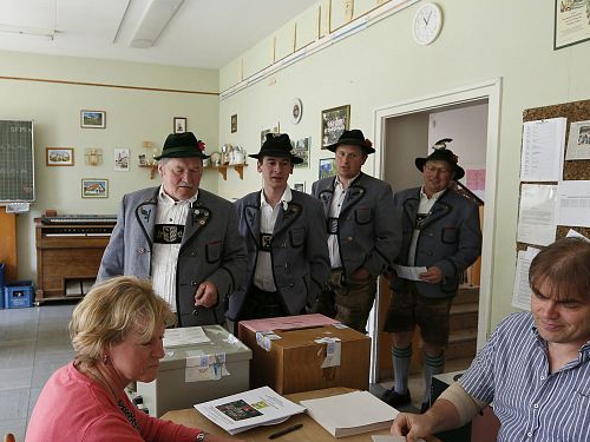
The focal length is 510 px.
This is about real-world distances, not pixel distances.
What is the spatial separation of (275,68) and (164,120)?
214cm

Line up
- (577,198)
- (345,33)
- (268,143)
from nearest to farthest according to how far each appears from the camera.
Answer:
(577,198)
(268,143)
(345,33)

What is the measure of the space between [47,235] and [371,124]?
13.6ft

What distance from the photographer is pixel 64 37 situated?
5.46m

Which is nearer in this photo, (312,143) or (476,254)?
(476,254)

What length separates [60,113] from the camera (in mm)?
6227

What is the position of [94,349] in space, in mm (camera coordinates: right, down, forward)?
(-467, 300, 1123)

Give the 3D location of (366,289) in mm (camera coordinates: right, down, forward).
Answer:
(455, 450, 3358)

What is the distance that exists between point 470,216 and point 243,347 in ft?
6.65

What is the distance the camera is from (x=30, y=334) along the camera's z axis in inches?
188

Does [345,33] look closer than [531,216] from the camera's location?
No

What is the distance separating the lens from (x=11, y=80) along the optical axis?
5.96 metres

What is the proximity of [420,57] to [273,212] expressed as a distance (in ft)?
4.78

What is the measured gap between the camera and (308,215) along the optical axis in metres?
2.90

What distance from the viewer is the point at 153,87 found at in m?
6.74

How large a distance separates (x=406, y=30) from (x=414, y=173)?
110cm

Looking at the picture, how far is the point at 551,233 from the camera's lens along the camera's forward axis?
101 inches

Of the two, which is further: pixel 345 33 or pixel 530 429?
pixel 345 33

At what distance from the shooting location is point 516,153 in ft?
9.12

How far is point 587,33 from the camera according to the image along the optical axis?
95.6 inches

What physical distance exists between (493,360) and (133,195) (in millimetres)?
1750

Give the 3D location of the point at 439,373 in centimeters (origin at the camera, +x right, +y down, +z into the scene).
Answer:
(92, 99, 336)

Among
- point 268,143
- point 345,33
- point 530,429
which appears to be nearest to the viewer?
point 530,429
